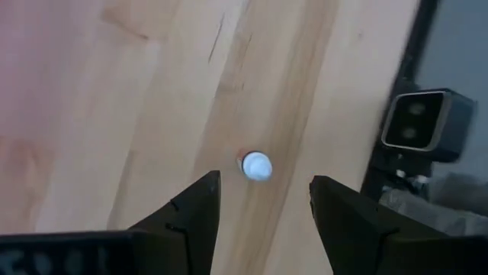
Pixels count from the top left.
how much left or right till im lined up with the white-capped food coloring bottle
0.3 centimetres to the left
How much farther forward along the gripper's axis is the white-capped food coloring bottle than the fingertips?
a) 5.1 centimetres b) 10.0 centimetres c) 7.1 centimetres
a) 5.1 centimetres
